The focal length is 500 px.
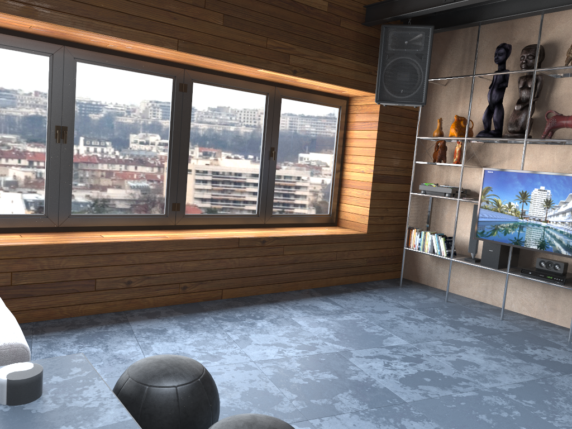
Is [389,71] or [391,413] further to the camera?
[389,71]

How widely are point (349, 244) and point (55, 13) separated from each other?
326 centimetres

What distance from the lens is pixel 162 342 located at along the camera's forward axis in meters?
3.16

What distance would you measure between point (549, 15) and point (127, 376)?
4523 mm

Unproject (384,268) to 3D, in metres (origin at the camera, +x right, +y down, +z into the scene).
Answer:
(1.08, 0.60, 5.44)

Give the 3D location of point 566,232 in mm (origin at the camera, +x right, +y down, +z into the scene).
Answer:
(2141, 147, 3786)

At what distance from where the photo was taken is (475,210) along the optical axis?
15.2 ft

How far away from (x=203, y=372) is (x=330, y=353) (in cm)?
157

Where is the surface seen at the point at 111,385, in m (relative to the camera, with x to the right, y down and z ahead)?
(-0.90, 0.88, 2.55)

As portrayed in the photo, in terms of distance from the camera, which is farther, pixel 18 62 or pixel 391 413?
pixel 18 62

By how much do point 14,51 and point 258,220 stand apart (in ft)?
8.12

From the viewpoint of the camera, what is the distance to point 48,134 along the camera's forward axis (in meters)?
3.66

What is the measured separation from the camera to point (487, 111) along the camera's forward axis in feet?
15.0

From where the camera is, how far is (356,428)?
7.64 feet

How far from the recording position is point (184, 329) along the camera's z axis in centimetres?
344

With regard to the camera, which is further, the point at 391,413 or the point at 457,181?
the point at 457,181

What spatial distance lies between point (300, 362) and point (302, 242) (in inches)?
69.4

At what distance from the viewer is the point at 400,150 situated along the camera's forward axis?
5.34 m

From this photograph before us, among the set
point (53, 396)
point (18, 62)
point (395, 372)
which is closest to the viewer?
point (53, 396)

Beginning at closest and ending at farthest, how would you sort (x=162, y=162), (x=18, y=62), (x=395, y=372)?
(x=395, y=372), (x=18, y=62), (x=162, y=162)

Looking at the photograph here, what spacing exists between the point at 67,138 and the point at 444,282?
152 inches

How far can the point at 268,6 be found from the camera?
13.4ft

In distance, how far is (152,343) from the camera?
124 inches
